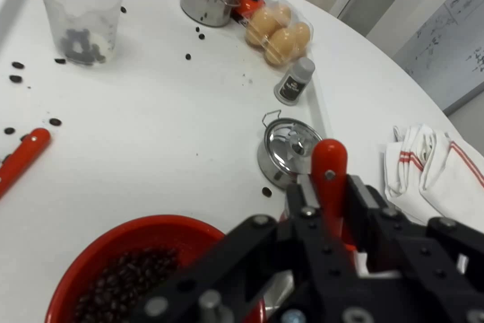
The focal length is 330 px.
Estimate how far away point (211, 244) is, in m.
0.306
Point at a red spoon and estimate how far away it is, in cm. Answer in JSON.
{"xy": [330, 165], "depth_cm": 16.2}
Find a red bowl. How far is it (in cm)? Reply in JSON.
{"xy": [168, 233], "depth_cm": 29.6}
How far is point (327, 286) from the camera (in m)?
0.084
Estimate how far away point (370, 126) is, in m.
0.601
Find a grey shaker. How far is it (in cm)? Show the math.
Location: (295, 80)
Edges: (280, 101), (311, 60)
Apparent size = sqrt((311 - 280)^2 + (101 - 60)^2) = 51 px
Real size: about 7.8 cm
Distance from the camera = focal length * real size / apparent size = 330 * 7.8 / 51 = 50.5 cm
